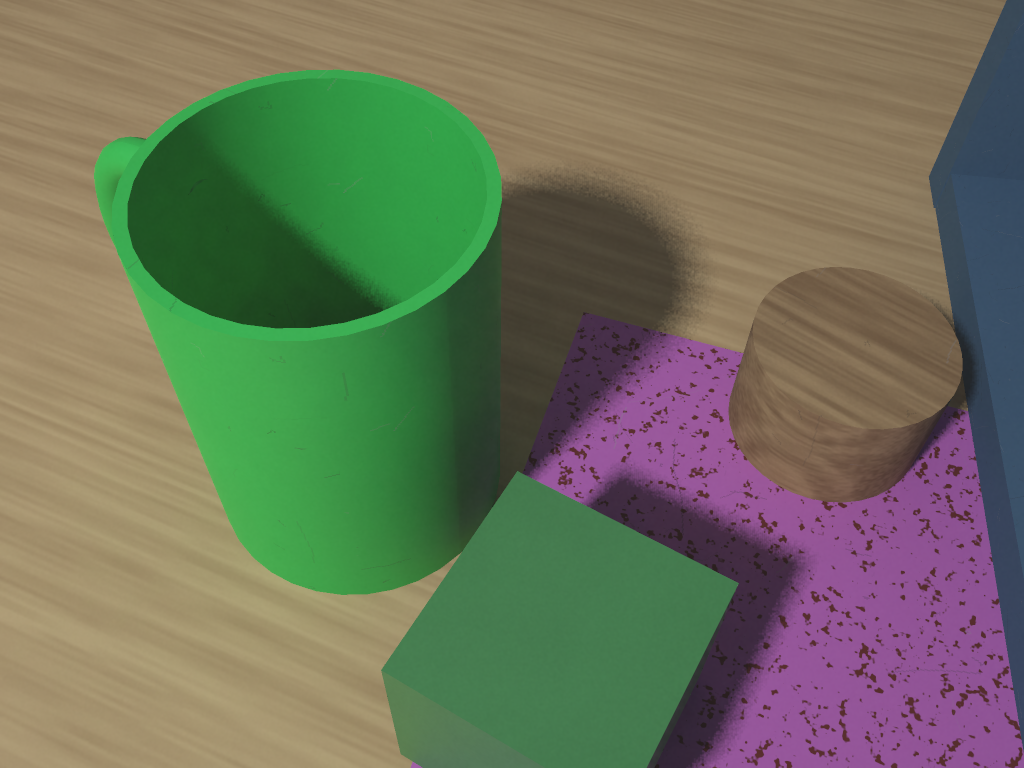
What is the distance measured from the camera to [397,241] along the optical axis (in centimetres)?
27.3

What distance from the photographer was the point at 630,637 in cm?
21.3

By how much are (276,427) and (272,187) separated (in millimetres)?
71

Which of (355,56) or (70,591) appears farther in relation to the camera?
(355,56)

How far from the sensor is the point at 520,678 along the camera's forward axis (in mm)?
207

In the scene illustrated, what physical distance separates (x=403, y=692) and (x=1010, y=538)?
0.165 meters

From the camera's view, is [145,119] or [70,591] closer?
[70,591]

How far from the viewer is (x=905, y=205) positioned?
0.364 m

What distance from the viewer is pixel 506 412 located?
12.21 inches

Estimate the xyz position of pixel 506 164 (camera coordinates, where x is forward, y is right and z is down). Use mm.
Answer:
(373, -2, -78)

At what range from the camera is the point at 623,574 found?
8.69 inches

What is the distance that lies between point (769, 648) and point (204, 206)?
0.576ft

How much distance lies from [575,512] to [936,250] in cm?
19.0

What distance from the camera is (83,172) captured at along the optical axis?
36.8 centimetres

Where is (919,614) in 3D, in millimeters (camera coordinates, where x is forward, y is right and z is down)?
(274, 106, 60)

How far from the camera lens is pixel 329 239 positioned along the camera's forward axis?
0.274 meters

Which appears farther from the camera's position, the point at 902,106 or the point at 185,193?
the point at 902,106
